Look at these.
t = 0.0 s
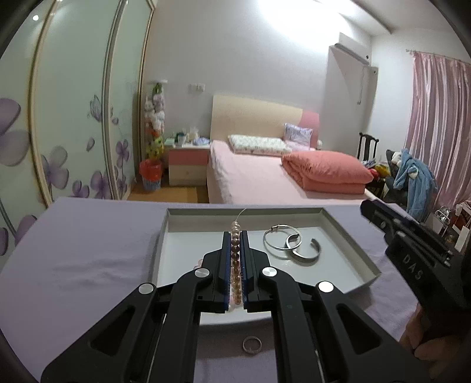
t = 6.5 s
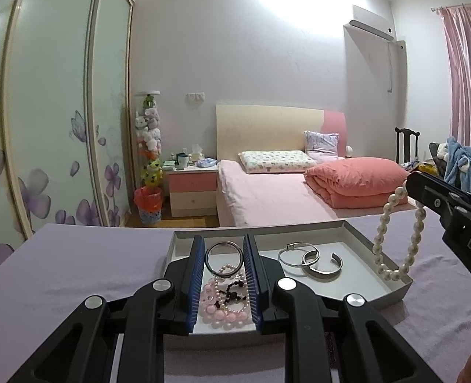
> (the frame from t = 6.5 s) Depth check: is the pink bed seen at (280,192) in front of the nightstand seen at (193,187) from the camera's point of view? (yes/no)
Yes
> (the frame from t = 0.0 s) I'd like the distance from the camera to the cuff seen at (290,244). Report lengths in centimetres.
The cuff seen at (290,244) appears at a camera distance of 30.2 centimeters.
